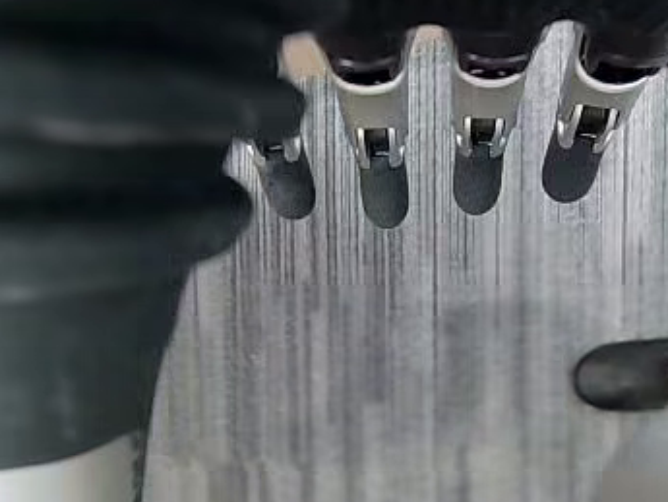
The distance between the lens and point [506, 462] is 57cm.
Relative to the camera, point [448, 268] sits at a depth of 61cm.
Straight-line distance, point [390, 299] to point [332, 161]: 15cm.
The photo places point [390, 299] at a depth of 62cm.
In camera coordinates, point [353, 473] has a depth of 61cm.
The camera depth at point [332, 161] is 65cm.
The camera is separated from point [219, 342] by 66cm.
